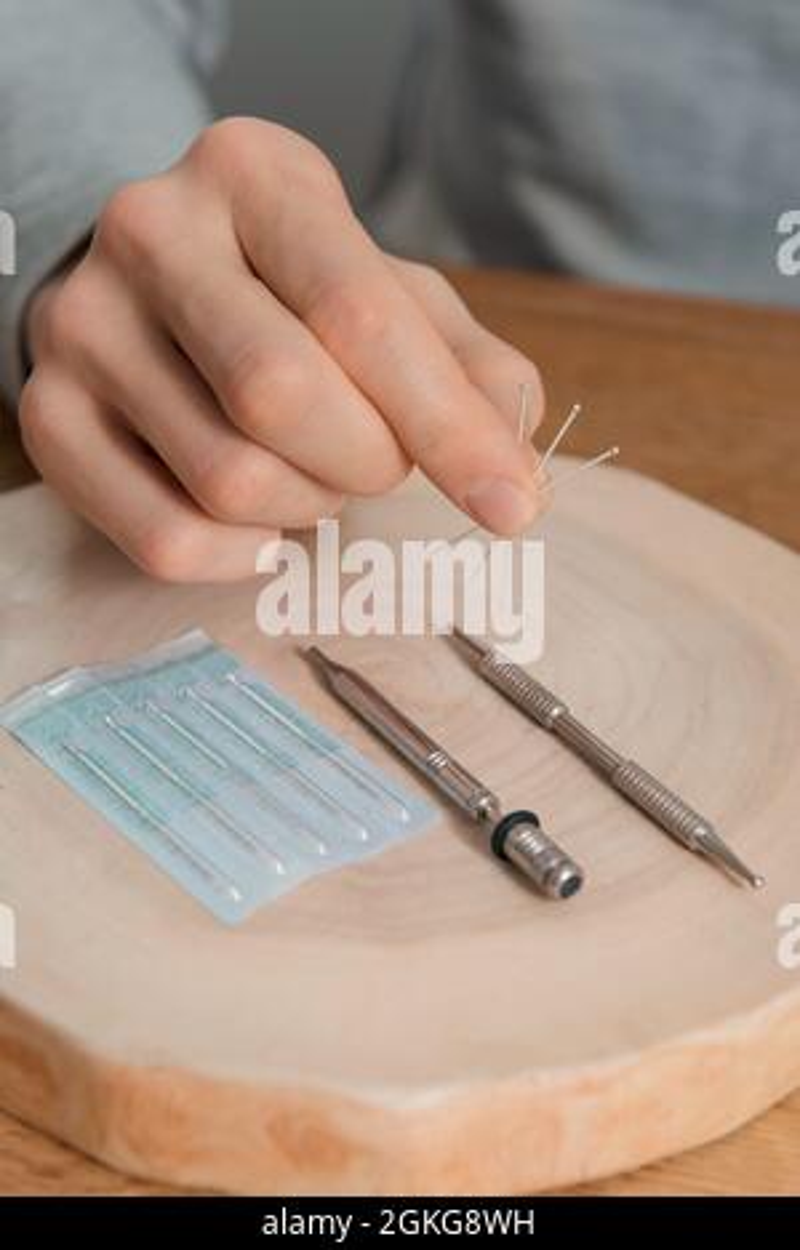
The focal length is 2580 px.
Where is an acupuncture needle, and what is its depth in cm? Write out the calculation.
Position in the image: (281, 760)
Endpoints: (185, 686), (369, 835)
Size in pixels = sqrt((369 - 185)^2 + (835 - 686)^2) = 237 px
Physical size ≈ 6.0 cm
Depth = focal length * physical size / size in pixels = 2580 * 6.0 / 237 = 65.3 cm
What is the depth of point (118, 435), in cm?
71.7
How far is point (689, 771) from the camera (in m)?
0.67
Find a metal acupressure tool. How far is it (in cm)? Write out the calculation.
Position in the image: (606, 760)
Endpoints: (454, 632), (758, 886)
Size in pixels = sqrt((758 - 454)^2 + (886 - 632)^2) = 396 px
Physical size ≈ 10.1 cm
Depth = focal length * physical size / size in pixels = 2580 * 10.1 / 396 = 65.8 cm
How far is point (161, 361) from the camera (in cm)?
70.2
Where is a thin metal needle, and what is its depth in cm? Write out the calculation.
Position in the image: (324, 752)
Endpoints: (228, 675), (409, 816)
Size in pixels = sqrt((409 - 228)^2 + (816 - 675)^2) = 229 px
Physical size ≈ 5.8 cm
Depth = focal length * physical size / size in pixels = 2580 * 5.8 / 229 = 65.3 cm
